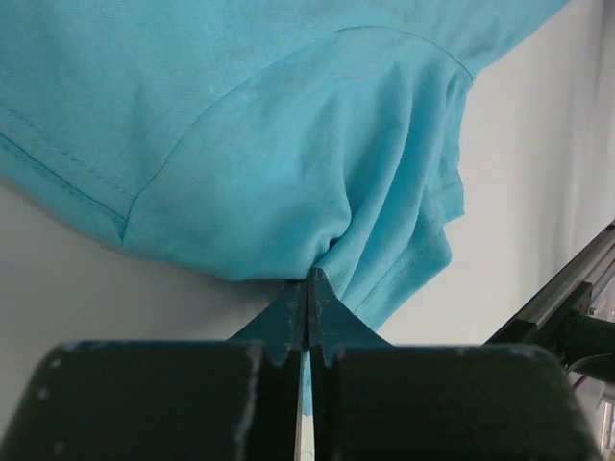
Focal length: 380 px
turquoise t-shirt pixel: (240, 144)
